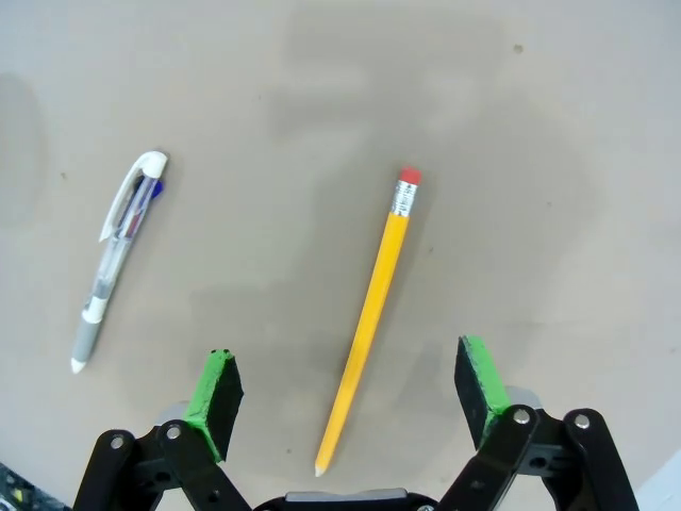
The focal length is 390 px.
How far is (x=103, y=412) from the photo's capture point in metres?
0.20

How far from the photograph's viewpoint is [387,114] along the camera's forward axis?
0.423 feet

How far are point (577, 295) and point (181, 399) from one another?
207mm

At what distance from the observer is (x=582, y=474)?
0.07 m

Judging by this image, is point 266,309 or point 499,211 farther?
point 266,309

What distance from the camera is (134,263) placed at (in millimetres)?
158

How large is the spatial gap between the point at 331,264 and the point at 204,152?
0.07 metres

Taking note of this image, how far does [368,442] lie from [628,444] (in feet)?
0.64

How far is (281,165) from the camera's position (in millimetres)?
138

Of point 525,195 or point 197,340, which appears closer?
point 525,195

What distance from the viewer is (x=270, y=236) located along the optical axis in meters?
0.15

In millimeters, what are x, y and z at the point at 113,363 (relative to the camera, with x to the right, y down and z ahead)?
(-127, 55, 184)

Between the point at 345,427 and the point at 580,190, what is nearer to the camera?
the point at 580,190

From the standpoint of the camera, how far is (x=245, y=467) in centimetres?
21.2

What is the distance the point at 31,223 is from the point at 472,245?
0.695ft

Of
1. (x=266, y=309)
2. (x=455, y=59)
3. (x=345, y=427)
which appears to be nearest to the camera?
(x=455, y=59)

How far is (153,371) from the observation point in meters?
0.18

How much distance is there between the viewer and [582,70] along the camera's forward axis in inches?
4.53

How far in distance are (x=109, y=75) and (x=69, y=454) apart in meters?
0.29

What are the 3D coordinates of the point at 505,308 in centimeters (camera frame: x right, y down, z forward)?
(7.2, 1.9, 15.8)

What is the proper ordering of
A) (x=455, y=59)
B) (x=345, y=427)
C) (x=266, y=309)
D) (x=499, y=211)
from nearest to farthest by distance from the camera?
(x=455, y=59)
(x=499, y=211)
(x=266, y=309)
(x=345, y=427)

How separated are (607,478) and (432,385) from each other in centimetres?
11.5

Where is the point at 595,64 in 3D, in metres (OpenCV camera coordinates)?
(0.100, -0.078, 0.113)
